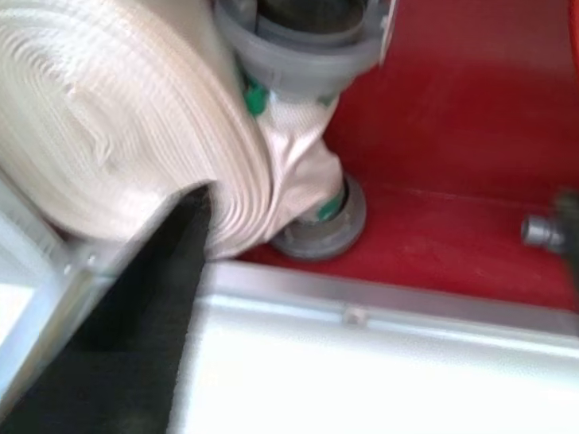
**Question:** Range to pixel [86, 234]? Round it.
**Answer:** Depth: 47 centimeters.

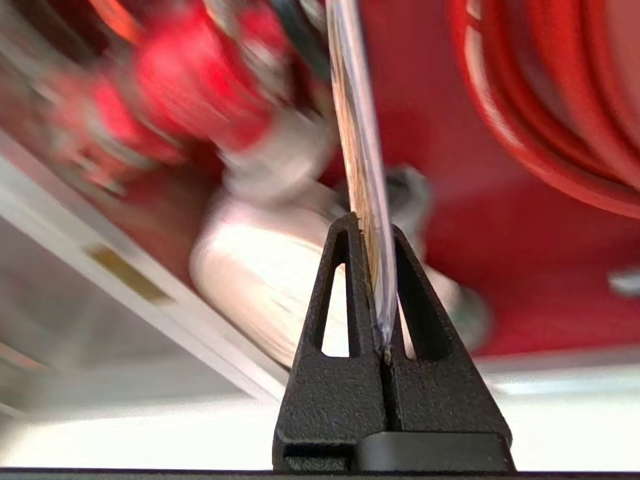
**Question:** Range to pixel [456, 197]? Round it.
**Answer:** Depth: 51 centimeters.

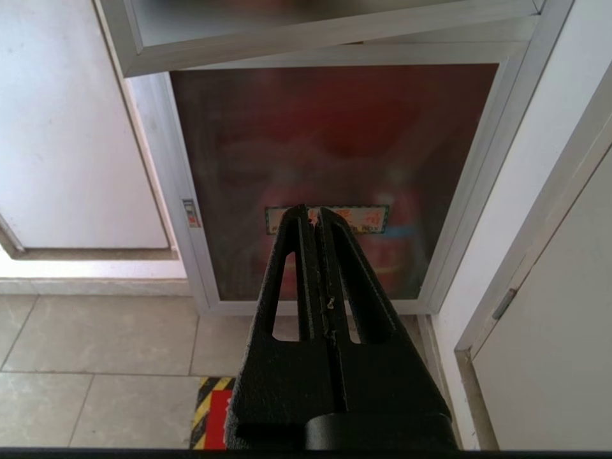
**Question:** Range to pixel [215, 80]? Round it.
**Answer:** Depth: 71 centimeters.

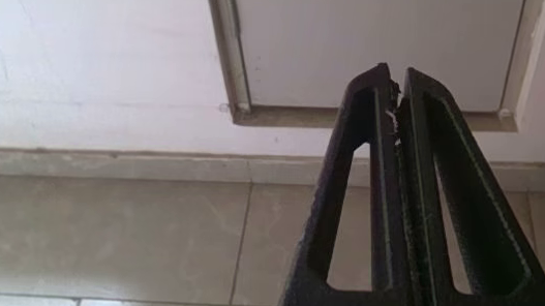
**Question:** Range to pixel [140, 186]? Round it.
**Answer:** Depth: 151 centimeters.

